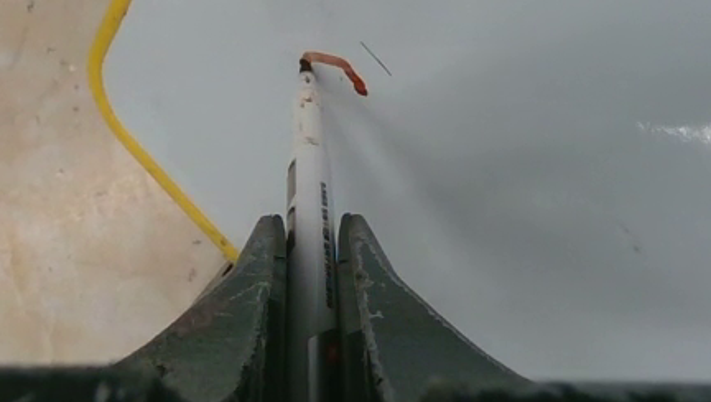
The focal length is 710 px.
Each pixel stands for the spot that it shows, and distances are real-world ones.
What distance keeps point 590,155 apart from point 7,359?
0.229 m

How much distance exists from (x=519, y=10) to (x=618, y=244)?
0.196ft

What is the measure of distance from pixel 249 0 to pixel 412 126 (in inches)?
2.10

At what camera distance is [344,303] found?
100mm

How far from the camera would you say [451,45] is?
0.521ft

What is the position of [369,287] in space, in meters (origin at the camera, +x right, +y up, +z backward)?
(0.002, -0.012, -0.103)

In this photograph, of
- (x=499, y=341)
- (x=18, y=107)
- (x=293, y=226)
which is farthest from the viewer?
(x=18, y=107)

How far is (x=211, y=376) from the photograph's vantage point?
7.2 centimetres

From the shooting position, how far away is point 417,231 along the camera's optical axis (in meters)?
0.201

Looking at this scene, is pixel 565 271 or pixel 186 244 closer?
pixel 565 271

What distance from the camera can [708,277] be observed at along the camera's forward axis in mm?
160

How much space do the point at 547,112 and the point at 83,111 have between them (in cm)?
18.7

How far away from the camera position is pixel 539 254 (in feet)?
0.593

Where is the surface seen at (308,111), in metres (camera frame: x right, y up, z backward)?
(-0.012, 0.022, -0.173)

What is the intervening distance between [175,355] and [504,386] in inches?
2.04

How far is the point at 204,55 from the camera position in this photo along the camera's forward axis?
20.0 centimetres

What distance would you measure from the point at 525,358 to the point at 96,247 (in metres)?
0.164

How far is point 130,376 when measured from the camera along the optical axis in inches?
1.43

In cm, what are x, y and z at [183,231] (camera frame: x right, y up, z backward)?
(-6.6, -1.1, -27.5)

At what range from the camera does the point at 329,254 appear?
123 mm

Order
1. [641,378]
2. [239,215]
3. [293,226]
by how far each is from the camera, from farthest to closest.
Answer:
[239,215]
[641,378]
[293,226]

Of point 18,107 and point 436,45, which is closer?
point 436,45

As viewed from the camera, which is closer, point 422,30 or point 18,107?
point 422,30
